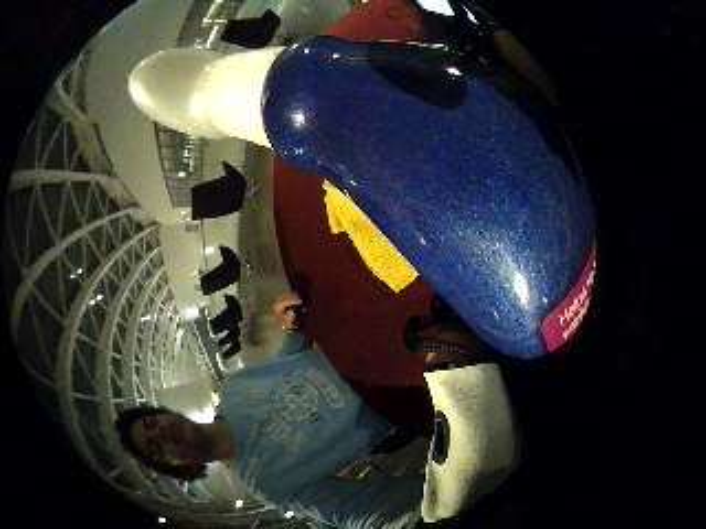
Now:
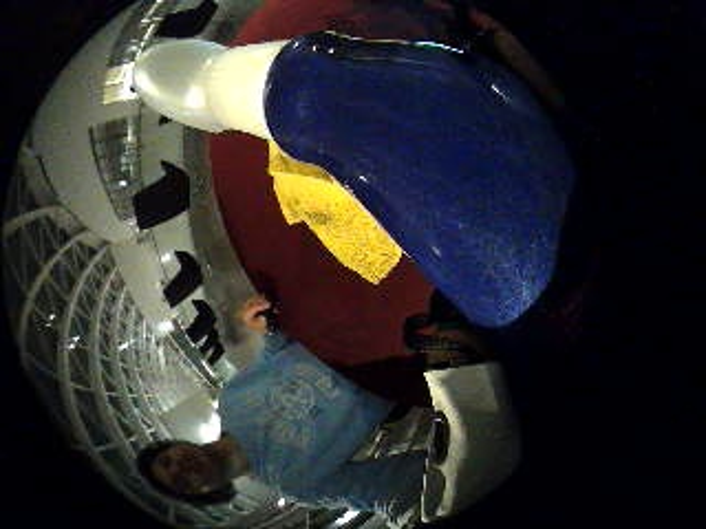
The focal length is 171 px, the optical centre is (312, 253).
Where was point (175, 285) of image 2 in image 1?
[213, 275]
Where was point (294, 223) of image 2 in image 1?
[337, 232]
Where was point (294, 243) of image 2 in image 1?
[334, 251]
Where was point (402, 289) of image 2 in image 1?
[422, 305]
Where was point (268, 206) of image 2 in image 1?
[317, 215]
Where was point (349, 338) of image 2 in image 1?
[366, 349]
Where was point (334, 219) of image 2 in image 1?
[369, 229]
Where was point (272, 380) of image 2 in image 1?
[281, 378]
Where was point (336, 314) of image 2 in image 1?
[359, 322]
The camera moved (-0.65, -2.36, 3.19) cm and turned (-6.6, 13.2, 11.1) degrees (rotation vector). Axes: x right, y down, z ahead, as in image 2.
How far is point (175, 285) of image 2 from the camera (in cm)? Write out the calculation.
Same point in image 1: (213, 275)
Lens distortion: too large to triangulate
Estimated depth ≈ 229.0 cm
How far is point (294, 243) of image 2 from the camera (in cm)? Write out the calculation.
Same point in image 1: (334, 251)
Lens distortion: small
With the camera's turn undone = (334, 251) rotated by (6.6, -13.2, -11.1) degrees = (292, 231)
Shift in y = 231 - 243 = -12 px
Pixels from centre = 231 - 253 = -22 px
Depth = (focal length · move down - pixels from centre · move ahead) / shift = (171 · (-2.36) - (-22) · 3.19) / (-12) = (-403.56 - (-70.18)) / (-12) = -333.38 / (-12) = 27.8 cm
